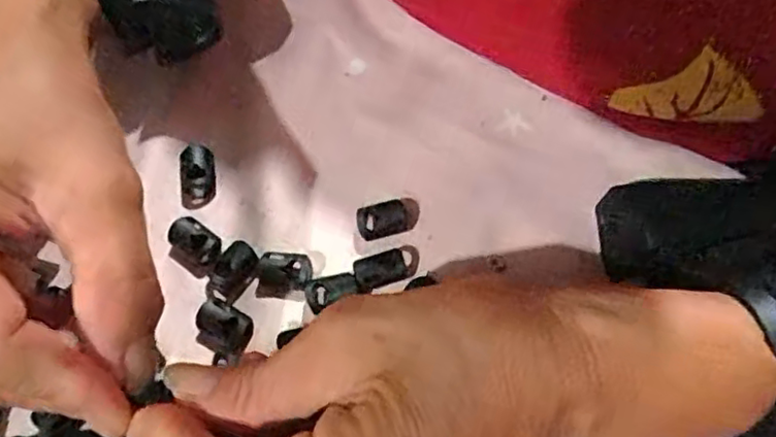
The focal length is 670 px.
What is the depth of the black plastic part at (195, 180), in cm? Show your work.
Edge pixels: (196, 143), (199, 208)
Real size ≈ 2.7 cm
Size in pixels = √((199 − 196)² + (208 − 143)²) = 65 px
Distance from the camera = focal length × real size ÷ size in pixels = 670 × 2.7 ÷ 65 = 27.8 cm
